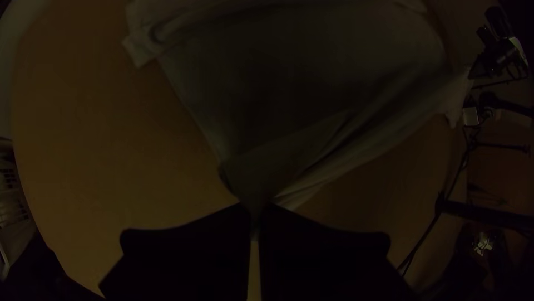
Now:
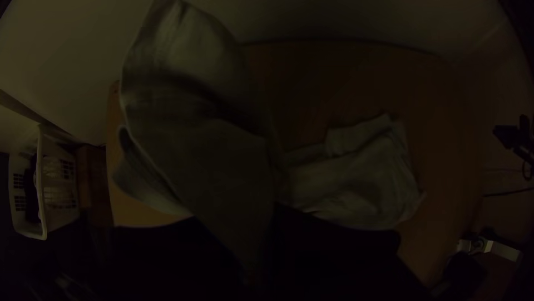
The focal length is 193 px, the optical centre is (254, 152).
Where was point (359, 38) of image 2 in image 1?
out of view
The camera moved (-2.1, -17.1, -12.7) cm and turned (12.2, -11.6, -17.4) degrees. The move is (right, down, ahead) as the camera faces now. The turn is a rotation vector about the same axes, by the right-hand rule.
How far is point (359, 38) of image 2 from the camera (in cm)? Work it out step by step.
Match in image 1: out of view, so can't triangulate
Estimated depth ≈ 41.3 cm
